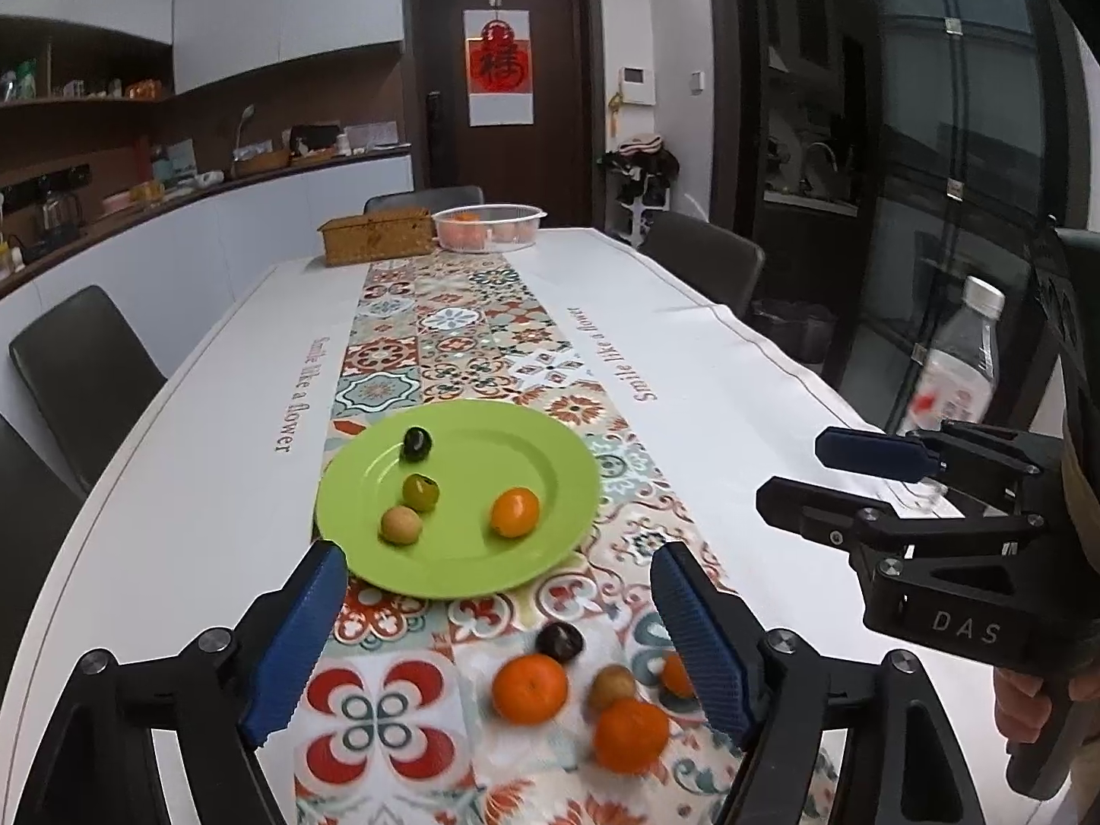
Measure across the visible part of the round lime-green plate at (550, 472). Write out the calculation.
Physical size ≈ 21.7 cm
Edge pixels: (316, 499), (600, 499)
Size in the image = 600 - 316 = 284 px
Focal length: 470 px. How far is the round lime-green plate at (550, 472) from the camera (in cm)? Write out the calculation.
Depth = focal length * physical size / size in the image = 470 * 21.7 / 284 = 35.9 cm
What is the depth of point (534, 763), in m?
0.20
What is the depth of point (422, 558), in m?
0.31
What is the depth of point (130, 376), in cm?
87.1
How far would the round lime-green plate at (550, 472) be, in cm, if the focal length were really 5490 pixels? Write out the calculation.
Depth = focal length * physical size / size in the image = 5490 * 21.7 / 284 = 419.5 cm
